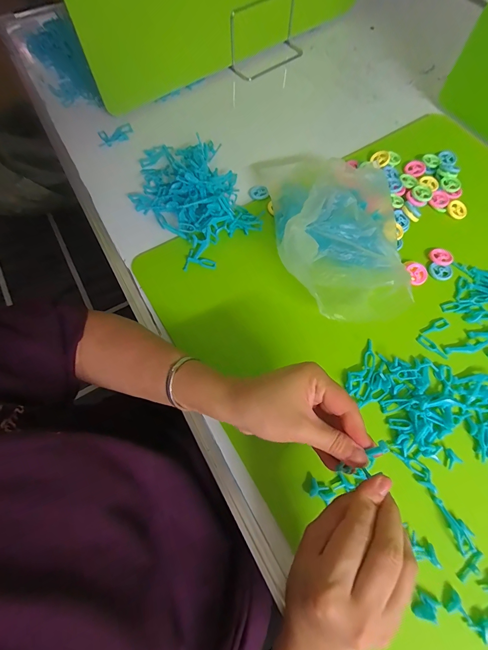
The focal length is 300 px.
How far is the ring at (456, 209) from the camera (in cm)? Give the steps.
Edges: (446, 209), (467, 209)
True span ≈ 3.0 cm
Span in pixels = 467 - 446 = 21 px
Depth = focal length × true span / span in pixels = 300 × 3.0 / 21 = 42.9 cm
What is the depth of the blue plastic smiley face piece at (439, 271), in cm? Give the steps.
Edges: (428, 271), (452, 271)
True span ≈ 3.3 cm
Span in pixels = 452 - 428 = 24 px
Depth = focal length × true span / span in pixels = 300 × 3.3 / 24 = 41.2 cm
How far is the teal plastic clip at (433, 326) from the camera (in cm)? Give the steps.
Edges: (421, 333), (447, 320)
True span ≈ 3.6 cm
Span in pixels = √((447 - 421)² + (333 - 320)²) = 29 px
Depth = focal length × true span / span in pixels = 300 × 3.6 / 29 = 37.2 cm
